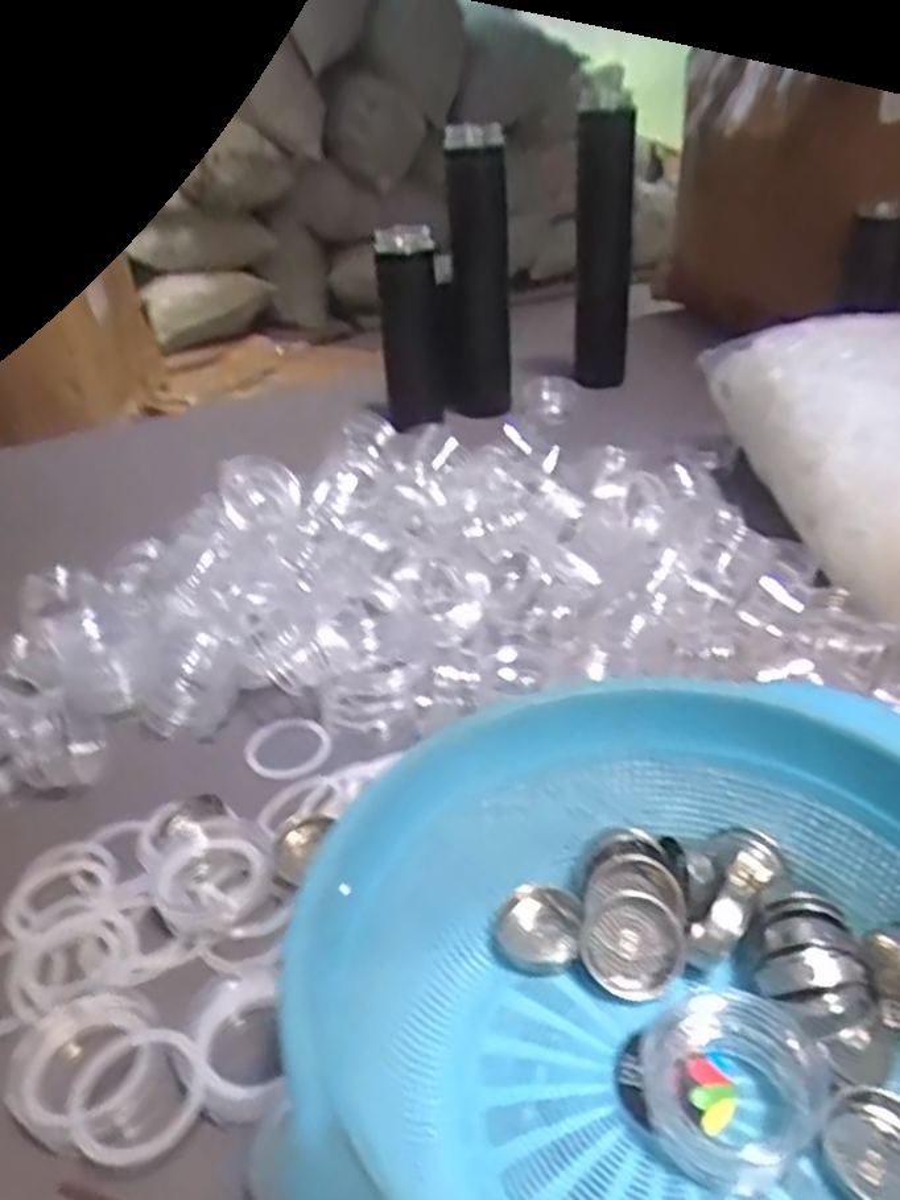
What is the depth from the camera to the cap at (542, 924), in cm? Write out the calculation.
Opposite edges: (538, 885), (538, 975)
Physical size across the line of sight ≈ 4.4 cm
Size in the image = 975 − 885 = 90 px
Focal length ≈ 890 px
Distance from the camera = focal length × physical size ÷ size in the image = 890 × 4.4 ÷ 90 = 43.5 cm
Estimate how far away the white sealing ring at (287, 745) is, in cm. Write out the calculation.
Opposite edges: (243, 749), (331, 749)
Physical size across the line of sight ≈ 6.2 cm
Size in the image = 331 − 243 = 88 px
Distance from the camera = focal length × physical size ÷ size in the image = 890 × 6.2 ÷ 88 = 62.7 cm
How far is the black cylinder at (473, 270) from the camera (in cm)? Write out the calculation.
Opposite edges: (473, 123), (482, 418)
Physical size across the line of sight ≈ 34.7 cm
Size in the image = √((482 − 473)² + (418 − 123)²) = 295 px
Distance from the camera = focal length × physical size ÷ size in the image = 890 × 34.7 ÷ 295 = 104.7 cm
